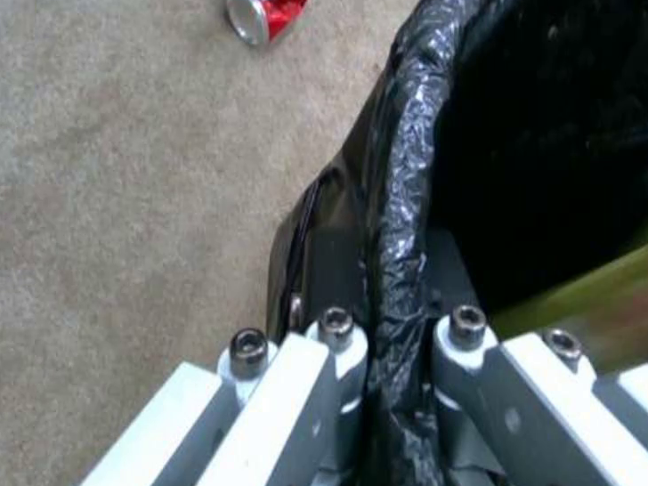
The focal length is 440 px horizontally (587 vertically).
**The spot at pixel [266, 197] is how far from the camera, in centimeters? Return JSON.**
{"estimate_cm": 46.0}

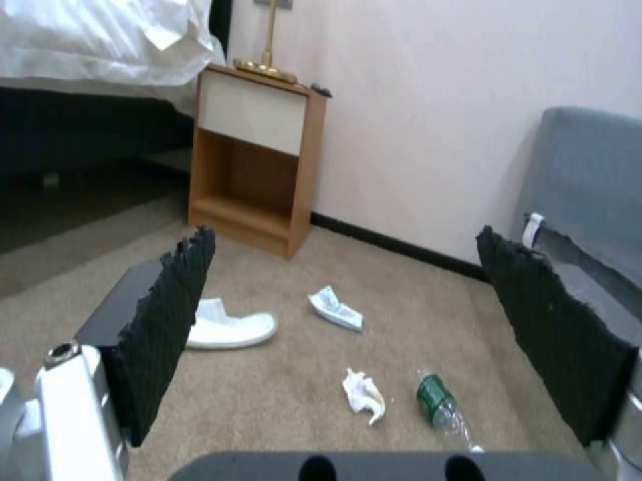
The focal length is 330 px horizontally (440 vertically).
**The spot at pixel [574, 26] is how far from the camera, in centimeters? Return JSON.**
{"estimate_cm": 118.6}

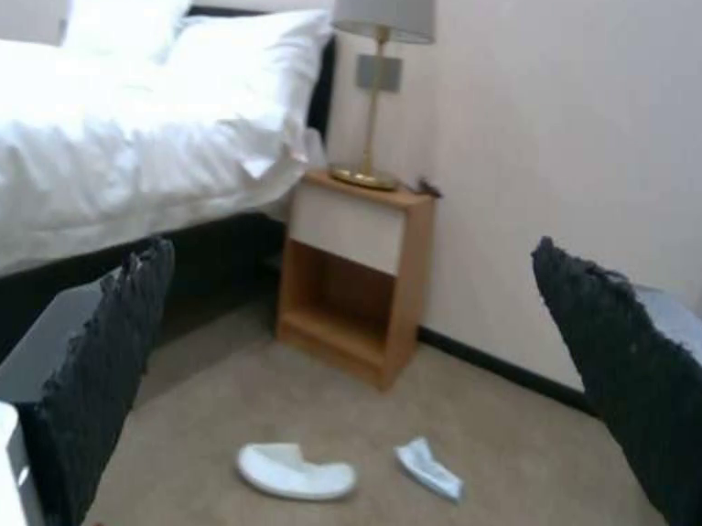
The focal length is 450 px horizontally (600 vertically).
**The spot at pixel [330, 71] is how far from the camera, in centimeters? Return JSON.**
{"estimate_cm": 175.2}

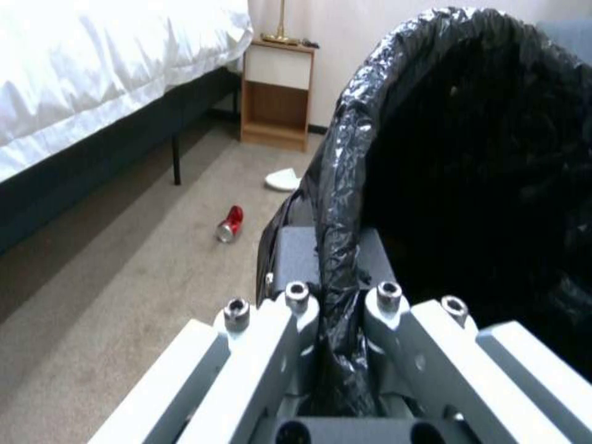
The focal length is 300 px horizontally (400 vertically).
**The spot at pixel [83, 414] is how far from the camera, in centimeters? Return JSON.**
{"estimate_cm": 54.9}

